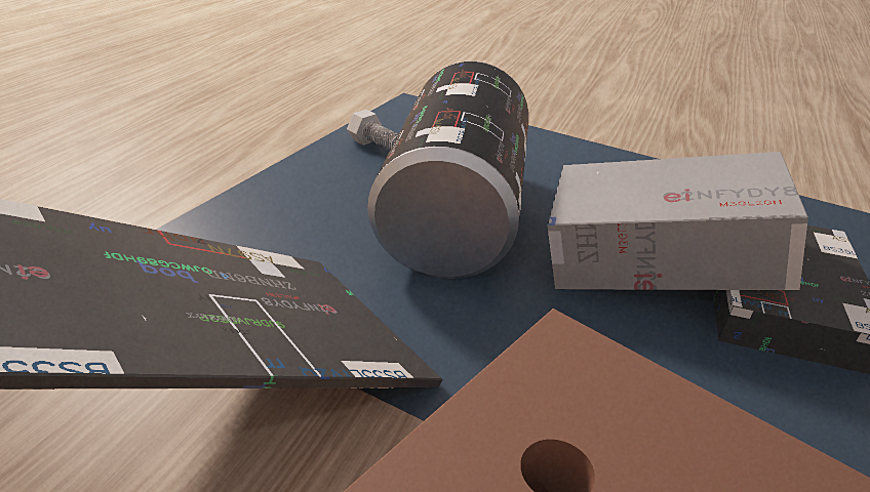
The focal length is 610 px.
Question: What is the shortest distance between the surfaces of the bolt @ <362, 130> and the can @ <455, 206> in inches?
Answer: 0.5

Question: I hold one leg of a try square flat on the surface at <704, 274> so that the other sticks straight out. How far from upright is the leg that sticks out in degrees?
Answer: 90

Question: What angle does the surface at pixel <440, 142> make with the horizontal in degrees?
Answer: 7

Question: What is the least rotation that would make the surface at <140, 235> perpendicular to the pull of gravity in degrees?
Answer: 33

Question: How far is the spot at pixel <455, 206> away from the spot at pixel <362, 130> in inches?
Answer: 6.1

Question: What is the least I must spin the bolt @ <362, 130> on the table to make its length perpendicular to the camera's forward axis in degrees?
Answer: 46

